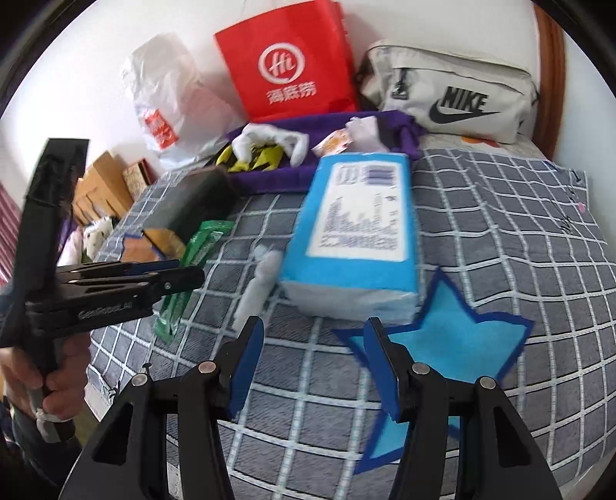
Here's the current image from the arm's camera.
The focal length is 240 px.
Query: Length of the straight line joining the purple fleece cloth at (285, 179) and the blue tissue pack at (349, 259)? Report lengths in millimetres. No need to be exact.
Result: Around 175 millimeters.
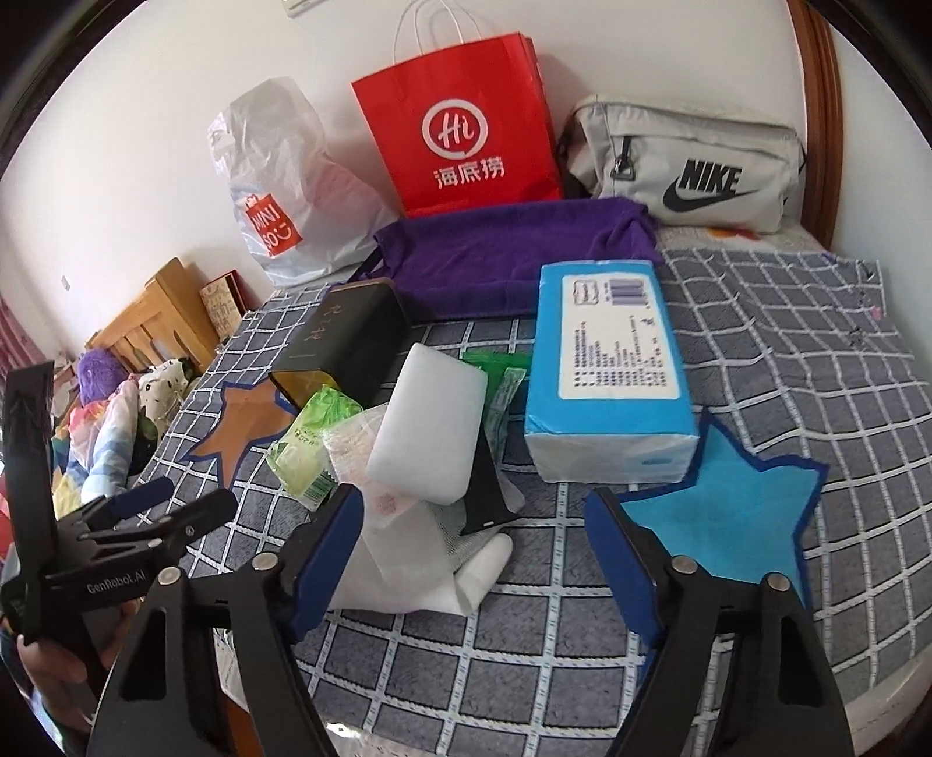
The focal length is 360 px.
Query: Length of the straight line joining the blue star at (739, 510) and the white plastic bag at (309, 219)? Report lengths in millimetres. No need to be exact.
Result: Around 547 millimeters.
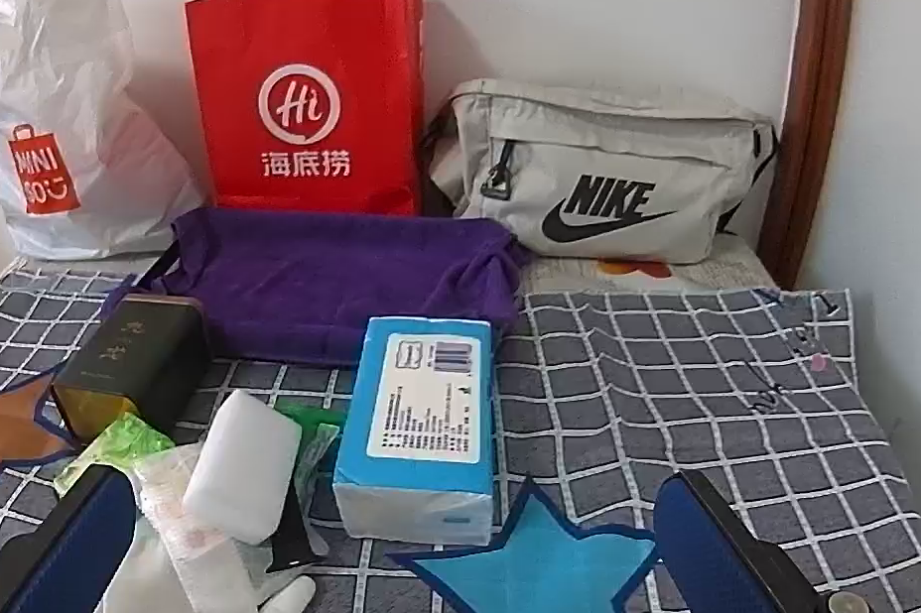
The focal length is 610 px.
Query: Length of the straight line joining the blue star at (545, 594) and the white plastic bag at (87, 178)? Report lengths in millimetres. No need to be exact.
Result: Around 558 millimeters.
